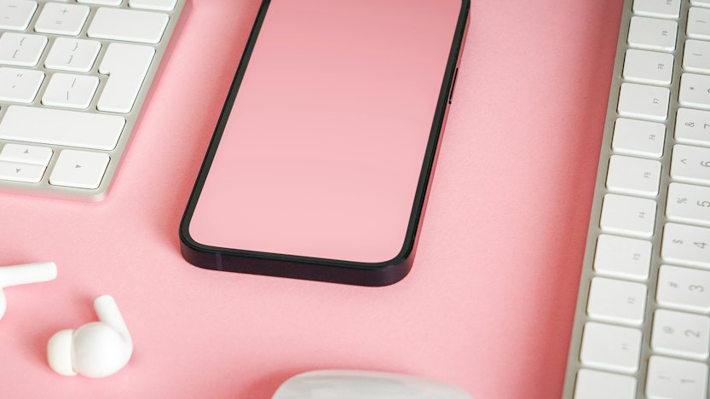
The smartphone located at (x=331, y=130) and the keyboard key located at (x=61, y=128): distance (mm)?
91
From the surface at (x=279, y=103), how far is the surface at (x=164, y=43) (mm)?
54
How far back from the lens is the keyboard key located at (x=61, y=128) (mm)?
566
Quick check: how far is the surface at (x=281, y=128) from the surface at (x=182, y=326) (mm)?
76
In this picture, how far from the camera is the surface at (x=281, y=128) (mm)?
552
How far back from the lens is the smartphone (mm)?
547
